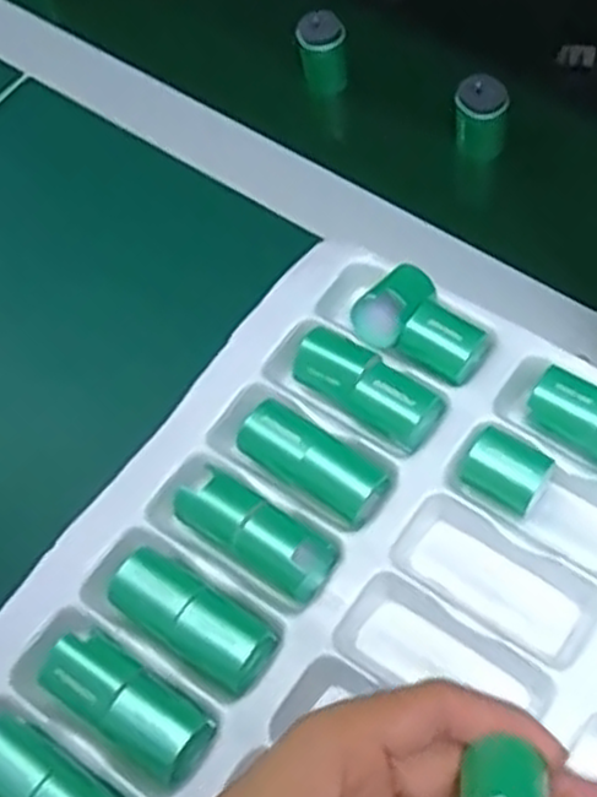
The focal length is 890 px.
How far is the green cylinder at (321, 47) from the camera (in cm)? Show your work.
Endpoints: (314, 10), (334, 95)
True span ≈ 5.4 cm
Span in pixels = sqrt((334 - 314)^2 + (95 - 10)^2) = 87 px
Depth = focal length * true span / span in pixels = 890 * 5.4 / 87 = 55.2 cm
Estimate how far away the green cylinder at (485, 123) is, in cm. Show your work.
Endpoints: (482, 73), (482, 162)
True span ≈ 5.3 cm
Span in pixels = 162 - 73 = 89 px
Depth = focal length * true span / span in pixels = 890 * 5.3 / 89 = 53.0 cm
